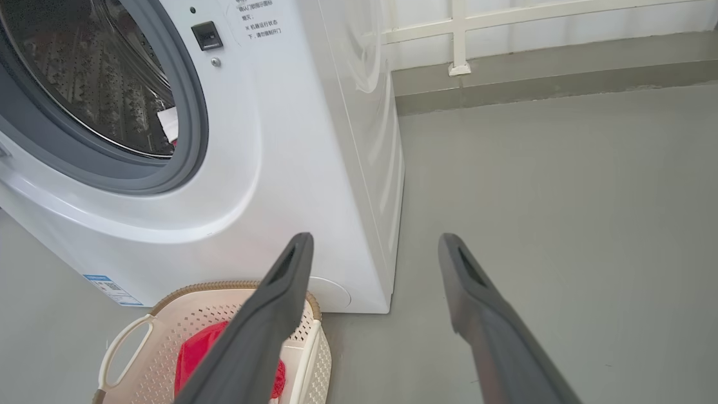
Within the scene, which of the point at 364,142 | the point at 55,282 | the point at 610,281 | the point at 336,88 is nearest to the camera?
the point at 336,88

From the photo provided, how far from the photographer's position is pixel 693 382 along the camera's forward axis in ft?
1.227

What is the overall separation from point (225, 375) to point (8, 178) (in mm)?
633

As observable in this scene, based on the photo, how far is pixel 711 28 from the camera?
94.6cm

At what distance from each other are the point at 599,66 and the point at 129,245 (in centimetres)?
126.7

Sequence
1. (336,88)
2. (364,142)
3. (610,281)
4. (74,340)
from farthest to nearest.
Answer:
1. (74,340)
2. (610,281)
3. (364,142)
4. (336,88)

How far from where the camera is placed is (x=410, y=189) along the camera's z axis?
79.6cm

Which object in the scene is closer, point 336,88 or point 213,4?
point 213,4

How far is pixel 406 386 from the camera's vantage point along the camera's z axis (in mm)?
460

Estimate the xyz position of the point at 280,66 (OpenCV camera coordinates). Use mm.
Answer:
(-68, -118, 273)

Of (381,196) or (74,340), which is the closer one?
(381,196)

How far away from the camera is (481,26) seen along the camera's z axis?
3.267ft

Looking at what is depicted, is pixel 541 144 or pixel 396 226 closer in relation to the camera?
pixel 396 226

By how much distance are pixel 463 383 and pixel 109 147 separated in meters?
0.630

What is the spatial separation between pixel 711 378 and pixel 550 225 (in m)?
0.309

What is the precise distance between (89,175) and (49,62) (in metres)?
0.203

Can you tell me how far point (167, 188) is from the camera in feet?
1.412

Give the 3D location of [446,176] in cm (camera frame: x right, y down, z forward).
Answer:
(22.4, -6.3, 80.4)

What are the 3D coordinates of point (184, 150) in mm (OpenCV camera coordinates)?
(-207, -61, 376)

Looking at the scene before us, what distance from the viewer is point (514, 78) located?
975mm

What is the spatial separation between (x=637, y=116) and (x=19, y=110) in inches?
50.49

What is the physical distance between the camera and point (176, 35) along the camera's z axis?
11.34 inches

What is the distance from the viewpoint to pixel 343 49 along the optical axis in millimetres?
342
